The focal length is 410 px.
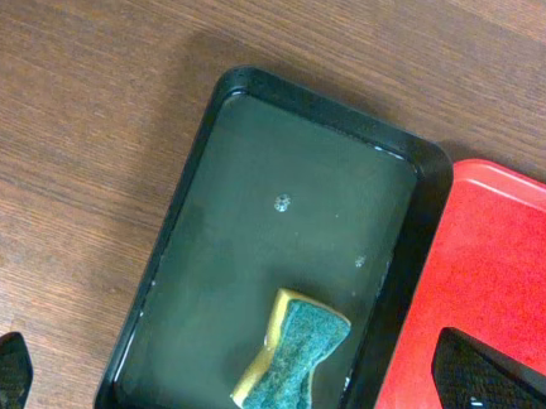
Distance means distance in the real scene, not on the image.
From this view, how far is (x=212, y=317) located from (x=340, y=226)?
12.4 centimetres

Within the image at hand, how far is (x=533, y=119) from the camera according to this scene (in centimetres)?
38.5

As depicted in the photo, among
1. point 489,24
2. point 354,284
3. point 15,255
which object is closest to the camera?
point 15,255

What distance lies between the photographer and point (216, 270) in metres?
0.314

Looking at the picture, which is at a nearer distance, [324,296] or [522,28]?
[324,296]

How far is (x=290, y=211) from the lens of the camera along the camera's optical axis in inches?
12.95

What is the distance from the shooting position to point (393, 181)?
348 mm

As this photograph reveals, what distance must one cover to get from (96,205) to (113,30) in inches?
5.40

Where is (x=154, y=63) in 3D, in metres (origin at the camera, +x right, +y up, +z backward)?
(-0.093, 0.111, -0.316)

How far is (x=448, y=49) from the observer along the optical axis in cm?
37.1

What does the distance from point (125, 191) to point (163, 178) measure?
0.030m

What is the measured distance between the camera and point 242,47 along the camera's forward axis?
0.332 m

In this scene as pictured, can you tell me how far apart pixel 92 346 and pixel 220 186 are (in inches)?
6.10

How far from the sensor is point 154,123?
313 mm

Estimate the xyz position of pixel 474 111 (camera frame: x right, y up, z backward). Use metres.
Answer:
(0.174, 0.081, -0.373)

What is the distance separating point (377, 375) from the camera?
308 mm

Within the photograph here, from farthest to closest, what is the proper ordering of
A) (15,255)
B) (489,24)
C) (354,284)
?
(489,24) > (354,284) > (15,255)

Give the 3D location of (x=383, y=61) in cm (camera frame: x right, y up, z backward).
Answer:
(9.2, 12.1, -35.7)

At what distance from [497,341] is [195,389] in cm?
25.6

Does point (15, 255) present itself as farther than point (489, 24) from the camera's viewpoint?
No

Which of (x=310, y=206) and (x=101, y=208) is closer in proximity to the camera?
(x=101, y=208)

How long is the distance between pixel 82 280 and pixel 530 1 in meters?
0.454

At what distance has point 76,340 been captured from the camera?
293 mm
